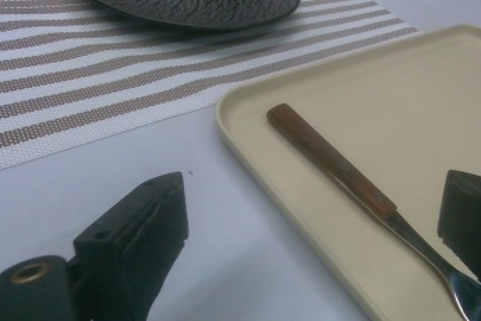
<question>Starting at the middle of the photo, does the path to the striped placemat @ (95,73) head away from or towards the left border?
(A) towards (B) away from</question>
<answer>A</answer>
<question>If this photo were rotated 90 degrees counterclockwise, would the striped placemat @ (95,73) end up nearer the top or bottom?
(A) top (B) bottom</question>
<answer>B</answer>
